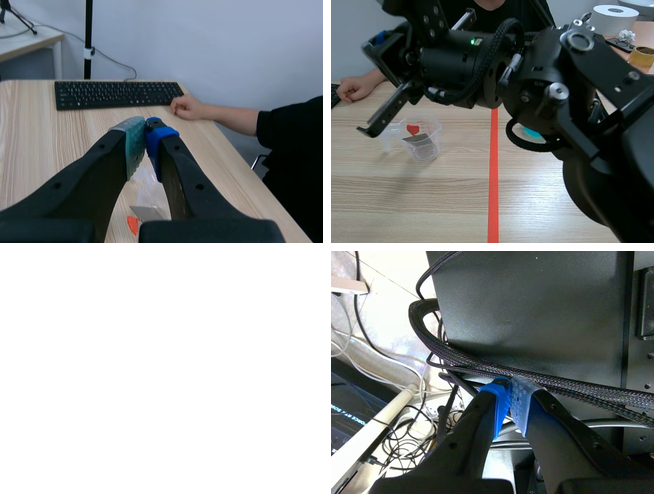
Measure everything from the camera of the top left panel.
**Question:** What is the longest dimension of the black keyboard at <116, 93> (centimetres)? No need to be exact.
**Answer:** 41

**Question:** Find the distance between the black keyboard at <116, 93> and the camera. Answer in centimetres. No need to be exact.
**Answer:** 61

